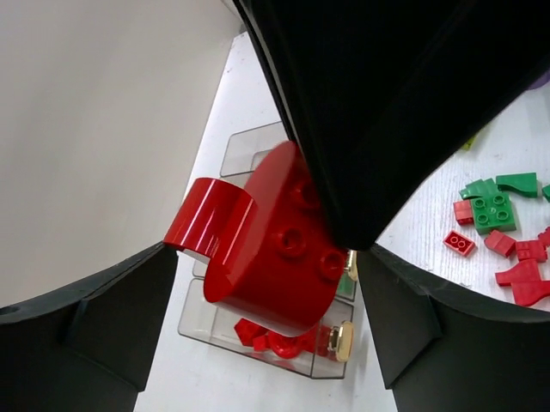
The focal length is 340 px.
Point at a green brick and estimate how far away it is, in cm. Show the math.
Pixel: (493, 214)
Endpoints: (489, 195), (495, 228)
Size in pixels = √((495 − 489)² + (228 − 195)²) = 34 px
True size ≈ 3.2 cm
Depth = focal length × true size ÷ size in pixels = 340 × 3.2 ÷ 34 = 32.0 cm
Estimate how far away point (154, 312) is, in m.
0.125
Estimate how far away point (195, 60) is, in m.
0.720
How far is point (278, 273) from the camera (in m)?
0.098
